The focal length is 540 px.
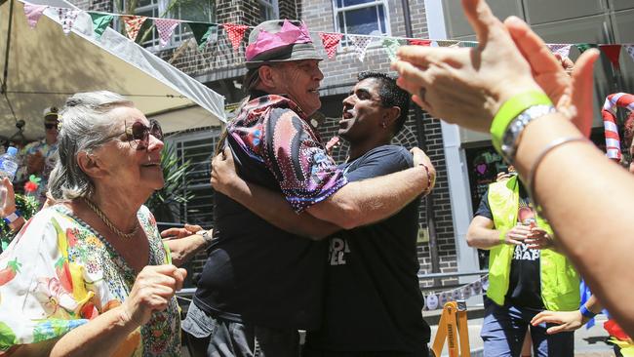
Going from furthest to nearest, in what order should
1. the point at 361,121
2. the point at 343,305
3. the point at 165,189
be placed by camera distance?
the point at 165,189
the point at 361,121
the point at 343,305

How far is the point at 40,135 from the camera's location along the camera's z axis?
22.8 ft

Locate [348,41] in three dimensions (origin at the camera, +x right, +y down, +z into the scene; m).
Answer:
(0.64, -2.76, 10.85)

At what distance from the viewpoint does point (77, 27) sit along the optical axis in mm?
5613

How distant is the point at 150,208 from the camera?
31.3 feet

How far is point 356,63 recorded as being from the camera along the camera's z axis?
10578 mm

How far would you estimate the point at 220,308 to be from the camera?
208 centimetres

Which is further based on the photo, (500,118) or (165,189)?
(165,189)

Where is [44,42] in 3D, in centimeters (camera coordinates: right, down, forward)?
(-337, -168, 666)

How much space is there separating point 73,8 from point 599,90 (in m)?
8.48

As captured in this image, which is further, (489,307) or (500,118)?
(489,307)

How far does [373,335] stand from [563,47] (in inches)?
309

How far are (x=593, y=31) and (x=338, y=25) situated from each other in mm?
4674

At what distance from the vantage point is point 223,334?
6.76 ft

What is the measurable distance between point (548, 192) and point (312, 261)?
1273 millimetres

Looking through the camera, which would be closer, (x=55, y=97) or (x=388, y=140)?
(x=388, y=140)

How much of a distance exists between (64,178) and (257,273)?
2.71 feet

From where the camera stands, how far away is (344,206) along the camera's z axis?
189 centimetres

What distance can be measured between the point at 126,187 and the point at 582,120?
1.63 meters

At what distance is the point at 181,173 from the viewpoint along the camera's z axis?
9992mm

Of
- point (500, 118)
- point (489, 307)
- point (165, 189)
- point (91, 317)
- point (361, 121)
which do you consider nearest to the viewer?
point (500, 118)

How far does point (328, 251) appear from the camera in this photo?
2.21m

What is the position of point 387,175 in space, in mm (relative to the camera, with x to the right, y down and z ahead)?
(283, -14, 2156)
